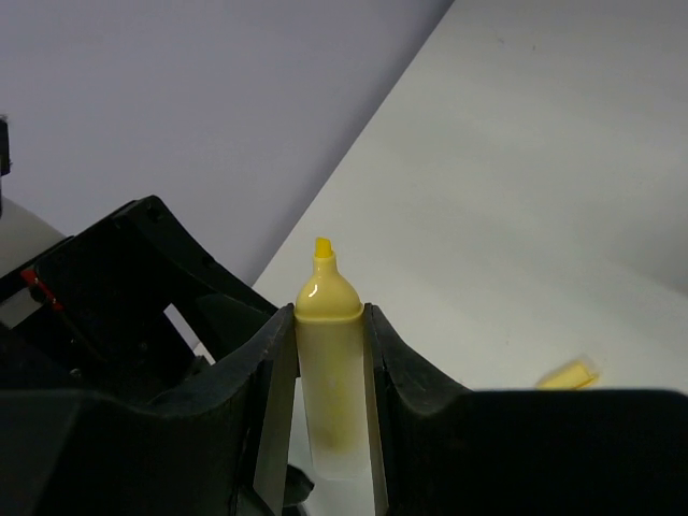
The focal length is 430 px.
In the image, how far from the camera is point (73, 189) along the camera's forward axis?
0.503 metres

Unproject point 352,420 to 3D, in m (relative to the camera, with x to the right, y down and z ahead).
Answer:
(0.002, 0.059, 0.157)

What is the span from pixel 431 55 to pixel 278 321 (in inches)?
22.79

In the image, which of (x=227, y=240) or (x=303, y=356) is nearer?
(x=303, y=356)

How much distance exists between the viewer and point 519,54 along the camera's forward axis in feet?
1.620

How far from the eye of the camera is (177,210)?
22.79 inches

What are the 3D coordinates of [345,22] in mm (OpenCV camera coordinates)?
(-1, -326, 576)

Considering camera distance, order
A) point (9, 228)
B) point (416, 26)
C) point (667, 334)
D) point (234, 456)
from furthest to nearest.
point (416, 26)
point (667, 334)
point (9, 228)
point (234, 456)

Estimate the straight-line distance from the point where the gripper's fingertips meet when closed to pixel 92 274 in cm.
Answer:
10.4

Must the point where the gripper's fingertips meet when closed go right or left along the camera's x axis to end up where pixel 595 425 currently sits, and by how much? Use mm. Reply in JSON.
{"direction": "right", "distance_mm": 24}

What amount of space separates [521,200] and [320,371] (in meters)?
0.345

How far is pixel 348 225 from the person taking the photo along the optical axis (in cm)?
57.3

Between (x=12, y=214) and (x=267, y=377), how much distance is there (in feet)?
0.514

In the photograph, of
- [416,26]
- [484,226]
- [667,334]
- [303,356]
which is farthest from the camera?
[416,26]

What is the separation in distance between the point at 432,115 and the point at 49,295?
492 millimetres

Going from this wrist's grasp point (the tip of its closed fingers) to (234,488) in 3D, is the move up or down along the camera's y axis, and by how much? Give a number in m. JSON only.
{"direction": "down", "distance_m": 0.017}

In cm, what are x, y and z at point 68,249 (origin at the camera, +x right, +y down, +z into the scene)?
(-11.2, -0.5, 16.9)

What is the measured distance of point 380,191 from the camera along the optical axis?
1.831 feet

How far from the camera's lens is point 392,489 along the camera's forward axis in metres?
0.066

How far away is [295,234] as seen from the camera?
641 mm

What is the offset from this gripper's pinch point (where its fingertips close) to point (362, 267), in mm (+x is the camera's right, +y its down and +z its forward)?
(26, -12, 379)

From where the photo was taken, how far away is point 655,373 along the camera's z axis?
0.994 ft

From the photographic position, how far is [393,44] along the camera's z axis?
2.056ft

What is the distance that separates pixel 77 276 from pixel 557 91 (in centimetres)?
46.6

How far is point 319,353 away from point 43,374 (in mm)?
88

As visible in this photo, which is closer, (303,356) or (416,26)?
(303,356)

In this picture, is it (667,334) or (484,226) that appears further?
(484,226)
